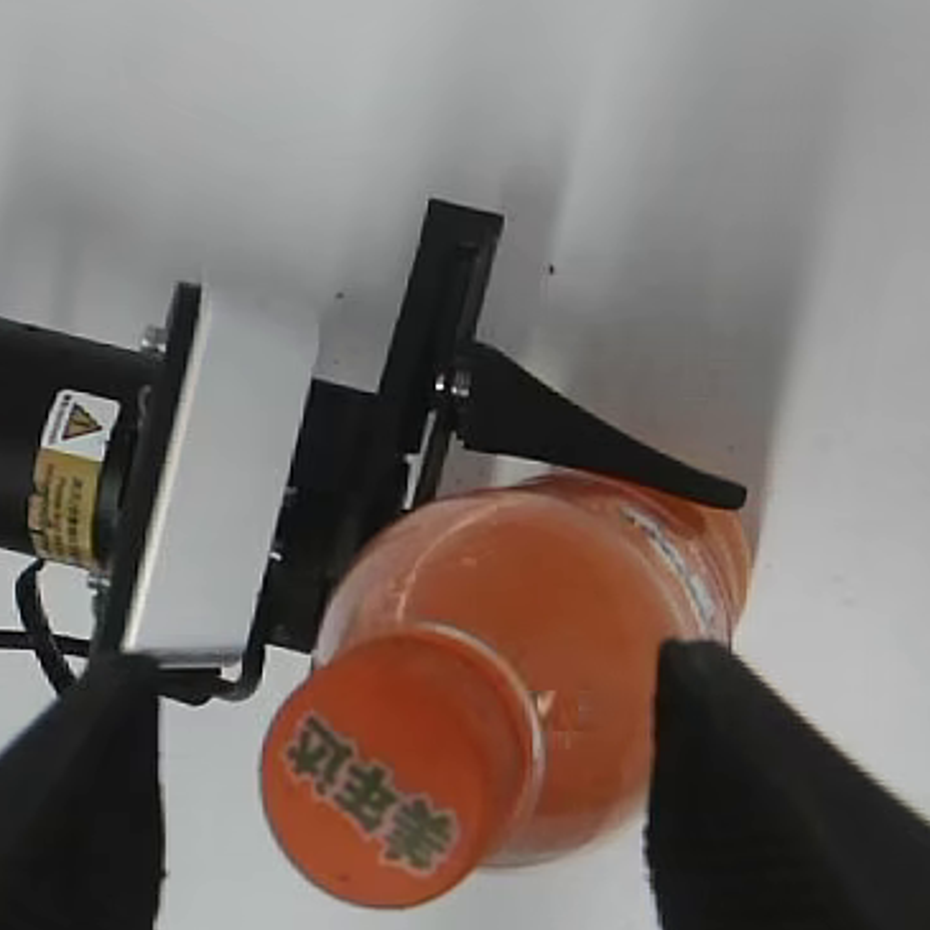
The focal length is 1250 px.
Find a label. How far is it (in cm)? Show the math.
Position in the image: (62, 513)
Edge pixels: (58, 561), (84, 393)
Size in pixels = √((84 − 58)² + (561 − 393)²) = 170 px
Physical size ≈ 5.0 cm
Depth = focal length × physical size ÷ size in pixels = 1250 × 5.0 ÷ 170 = 36.8 cm
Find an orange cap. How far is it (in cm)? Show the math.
Position in the image: (401, 750)
Edge pixels: (299, 867), (502, 663)
Size in pixels = √((502 − 299)² + (867 − 663)²) = 288 px
Physical size ≈ 4.1 cm
Depth = focal length × physical size ÷ size in pixels = 1250 × 4.1 ÷ 288 = 17.8 cm
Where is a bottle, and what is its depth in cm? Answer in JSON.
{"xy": [470, 724], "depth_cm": 17.6}
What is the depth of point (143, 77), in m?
0.458
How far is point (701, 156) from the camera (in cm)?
40.4
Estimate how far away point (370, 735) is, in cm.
17.4
